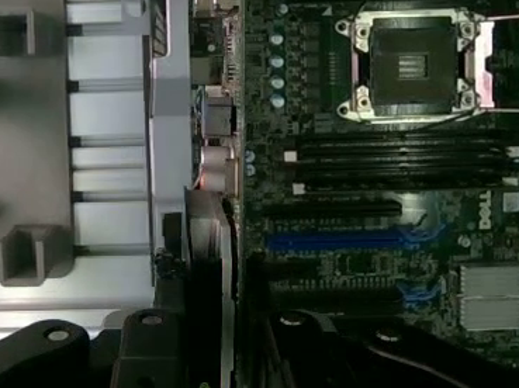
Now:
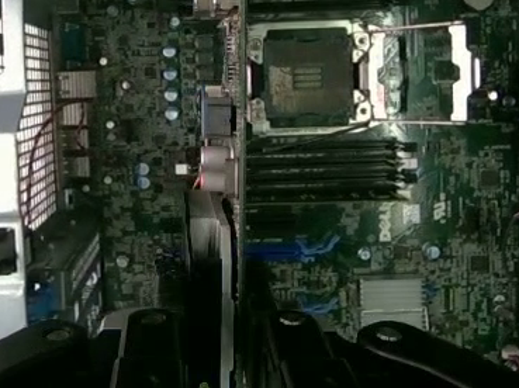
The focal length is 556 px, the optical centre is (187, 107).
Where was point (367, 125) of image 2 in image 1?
[471, 114]
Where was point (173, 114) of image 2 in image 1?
[279, 101]
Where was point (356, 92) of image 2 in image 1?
[460, 80]
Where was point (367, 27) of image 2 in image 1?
[473, 16]
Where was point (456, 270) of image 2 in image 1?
out of view
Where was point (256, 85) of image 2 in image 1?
[363, 73]
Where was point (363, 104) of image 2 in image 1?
[468, 93]
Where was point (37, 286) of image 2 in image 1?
hidden
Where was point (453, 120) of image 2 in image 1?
out of view
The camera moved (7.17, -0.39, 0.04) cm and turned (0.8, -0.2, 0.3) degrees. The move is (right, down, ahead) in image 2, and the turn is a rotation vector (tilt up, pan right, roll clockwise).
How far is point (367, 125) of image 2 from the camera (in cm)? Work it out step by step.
Match in image 1: (471, 114)
Lens distortion: small
Corrected for the turn = (471, 114) rotated by (-0.8, 0.2, -0.3) degrees = (474, 120)
Shift in x = 474 - 367 = 107 px
Pixels from centre = 474 - 187 = 287 px
Depth = (focal length * move right - pixels from centre * move ahead) / shift = (556 * 7.17 - 287 * 0.04) / 107 = (3986.52 - 11.48) / 107 = 3975.04 / 107 = 37.1 cm
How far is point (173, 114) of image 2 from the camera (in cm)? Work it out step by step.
Match in image 1: (279, 101)
Lens distortion: small
Corrected for the turn = (279, 101) rotated by (-0.8, 0.2, -0.3) degrees = (281, 108)
Shift in x = 281 - 173 = 108 px
Pixels from centre = 281 - 187 = 94 px
Depth = (focal length * move right - pixels from centre * move ahead) / shift = (556 * 7.17 - 94 * 0.04) / 108 = (3986.52 - 3.76) / 108 = 3982.76 / 108 = 36.9 cm
